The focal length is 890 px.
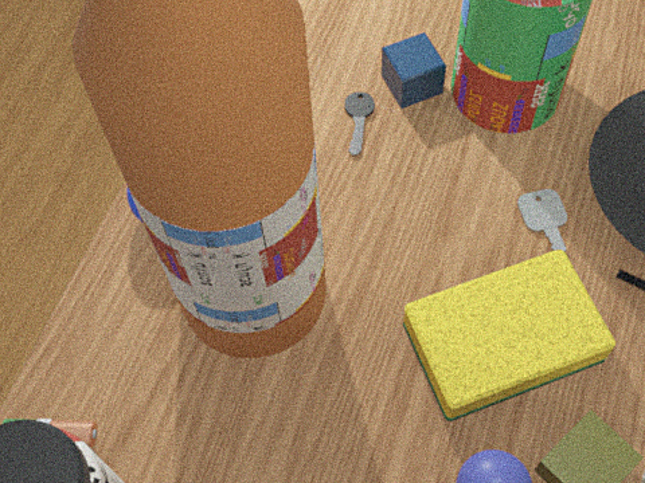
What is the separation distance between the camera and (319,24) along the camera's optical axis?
0.64 meters

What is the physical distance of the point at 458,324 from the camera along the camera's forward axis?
500mm

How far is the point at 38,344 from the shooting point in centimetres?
53.4

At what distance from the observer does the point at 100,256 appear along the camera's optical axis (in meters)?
0.56

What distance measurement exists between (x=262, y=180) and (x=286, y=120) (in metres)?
0.03

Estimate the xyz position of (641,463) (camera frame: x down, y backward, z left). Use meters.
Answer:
(0.122, -0.486, -0.175)

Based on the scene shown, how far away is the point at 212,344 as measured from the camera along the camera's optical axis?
51.9 centimetres

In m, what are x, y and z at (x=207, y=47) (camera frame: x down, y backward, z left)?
(-0.066, -0.305, 0.039)

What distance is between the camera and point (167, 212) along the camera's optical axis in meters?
0.38

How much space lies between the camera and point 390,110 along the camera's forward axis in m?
0.60

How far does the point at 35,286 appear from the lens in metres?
1.26
